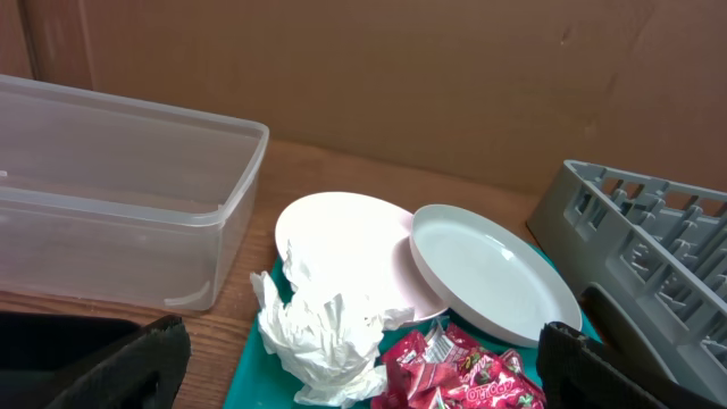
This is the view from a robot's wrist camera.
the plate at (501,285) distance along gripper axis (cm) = 23.5
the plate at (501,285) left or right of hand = right
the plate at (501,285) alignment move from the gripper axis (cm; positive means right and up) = 14.1, -16.9
